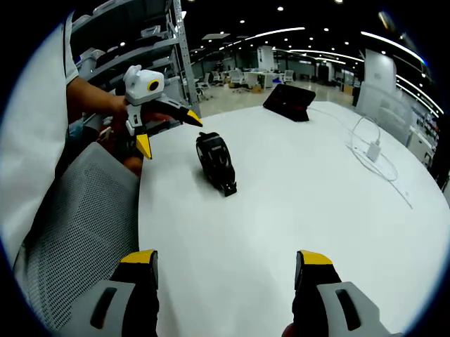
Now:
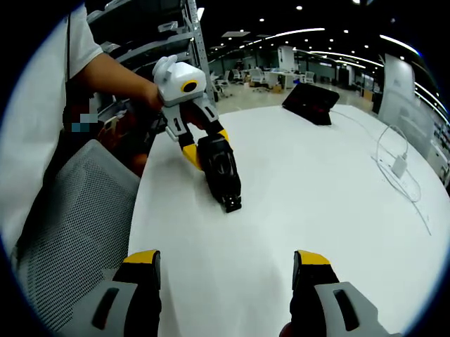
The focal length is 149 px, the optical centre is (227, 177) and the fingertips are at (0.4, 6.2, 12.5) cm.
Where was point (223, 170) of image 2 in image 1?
[222, 160]
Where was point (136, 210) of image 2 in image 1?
[140, 206]
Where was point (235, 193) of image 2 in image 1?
[231, 179]
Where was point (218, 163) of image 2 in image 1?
[217, 155]
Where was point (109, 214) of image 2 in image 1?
[113, 212]
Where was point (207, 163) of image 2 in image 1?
[207, 156]
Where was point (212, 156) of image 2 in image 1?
[211, 150]
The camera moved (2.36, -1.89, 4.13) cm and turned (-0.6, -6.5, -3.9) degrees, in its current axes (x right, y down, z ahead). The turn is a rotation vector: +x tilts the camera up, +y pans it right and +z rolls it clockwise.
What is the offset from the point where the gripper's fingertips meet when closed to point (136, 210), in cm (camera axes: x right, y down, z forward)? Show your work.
Same point in image 1: (140, 206)
Lens distortion: too large to triangulate
Estimated depth ~ 23.2 cm
Right of the camera ~ -16.7 cm
Down from the camera ~ 5.9 cm
From the fingertips = (right, down, depth) - fingertips = (-16.7, 5.9, 23.2) - (0.4, 6.2, 12.5) = (-17.1, -0.3, 10.7) cm
Between the fingers? no
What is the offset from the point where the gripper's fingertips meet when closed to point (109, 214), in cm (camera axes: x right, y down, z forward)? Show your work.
Same point in image 1: (113, 212)
Lens distortion: too large to triangulate
Estimated depth ~ 21.2 cm
Right of the camera ~ -22.5 cm
Down from the camera ~ 7.0 cm
From the fingertips = (right, down, depth) - fingertips = (-22.5, 7.0, 21.2) - (0.4, 6.2, 12.5) = (-22.9, 0.8, 8.7) cm
Between the fingers? no
